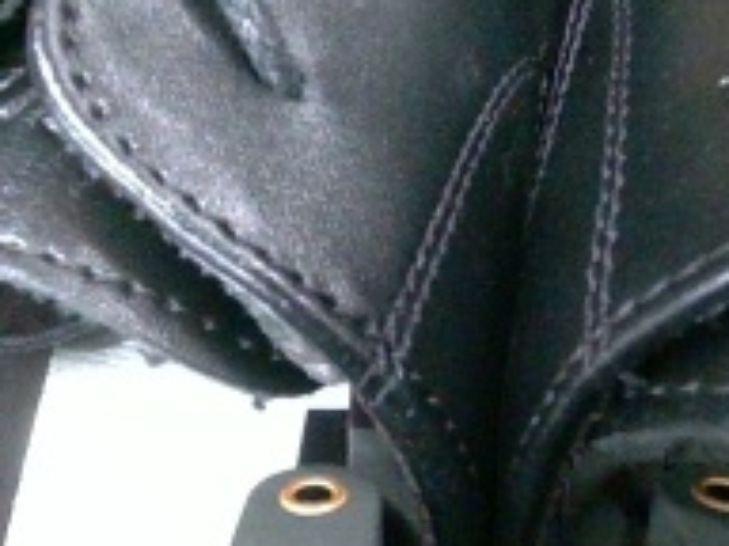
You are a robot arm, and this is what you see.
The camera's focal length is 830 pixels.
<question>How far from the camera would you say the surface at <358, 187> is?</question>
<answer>3.4 in.</answer>
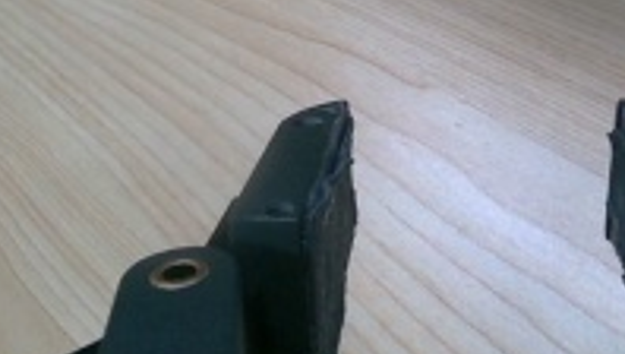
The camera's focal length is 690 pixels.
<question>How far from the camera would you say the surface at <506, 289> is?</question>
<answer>6.3 in.</answer>
